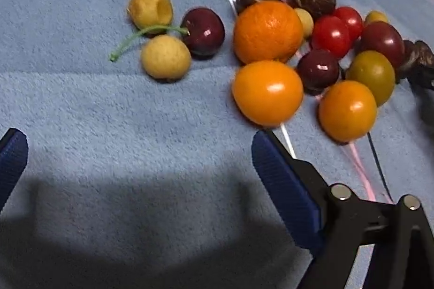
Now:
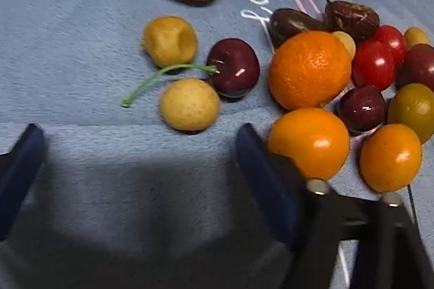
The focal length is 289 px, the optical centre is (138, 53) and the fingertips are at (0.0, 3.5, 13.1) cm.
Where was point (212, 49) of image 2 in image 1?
[185, 16]
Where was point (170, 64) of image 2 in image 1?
[150, 25]
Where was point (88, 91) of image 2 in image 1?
[82, 48]
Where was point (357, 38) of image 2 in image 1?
[315, 14]
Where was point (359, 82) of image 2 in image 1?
[315, 47]
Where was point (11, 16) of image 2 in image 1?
out of view
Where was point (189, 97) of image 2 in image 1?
[163, 46]
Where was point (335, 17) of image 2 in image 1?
out of view
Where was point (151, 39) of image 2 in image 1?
[134, 7]
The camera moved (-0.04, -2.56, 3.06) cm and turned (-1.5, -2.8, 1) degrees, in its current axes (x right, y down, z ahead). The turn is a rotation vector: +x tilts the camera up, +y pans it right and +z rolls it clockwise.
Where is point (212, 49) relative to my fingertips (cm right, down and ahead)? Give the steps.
Same point in image 1: (185, 16)
Lens distortion: small
With the camera's turn undone = (185, 16) rotated by (1.5, 2.8, -1) degrees = (199, 7)
Parallax in y = 7 - 49 = -42 px
Pixels from centre = 7 - 53 = -46 px
Depth = (focal length * move down - pixels from centre * move ahead) / parallax = (289 * (-2.56) - (-46) * 3.06) / (-42) = (-739.84 - (-140.76)) / (-42) = -599.08 / (-42) = 14.3 cm
Right of the camera = (x - centre x) * depth / focal length = (212 - 138) * 14.3 / 289 = 3.7 cm
Down from the camera = (y - centre y) * depth / focal length = (49 - 53) * 14.3 / 289 = -0.2 cm
From the fingertips = (right, down, depth) - fingertips = (3.7, -0.2, 14.3) - (0.0, 3.5, 13.1) = (3.7, -3.7, 1.2) cm
If I closed now, would that point be between the fingertips? no
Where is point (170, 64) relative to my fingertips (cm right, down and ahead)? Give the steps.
Same point in image 1: (150, 25)
Lens distortion: small
With the camera's turn undone = (150, 25) rotated by (1.5, 2.8, -1) degrees = (164, 17)
Parallax in y = 17 - 64 = -47 px
Pixels from centre = 17 - 53 = -36 px
Depth = (focal length * move down - pixels from centre * move ahead) / parallax = (289 * (-2.56) - (-36) * 3.06) / (-47) = (-739.84 - (-110.16)) / (-47) = -629.68 / (-47) = 13.4 cm
Right of the camera = (x - centre x) * depth / focal length = (170 - 138) * 13.4 / 289 = 1.5 cm
Down from the camera = (y - centre y) * depth / focal length = (64 - 53) * 13.4 / 289 = 0.5 cm
From the fingertips = (right, down, depth) - fingertips = (1.5, 0.5, 13.4) - (0.0, 3.5, 13.1) = (1.5, -3.0, 0.3) cm
If I closed now, would that point be between the fingertips? no
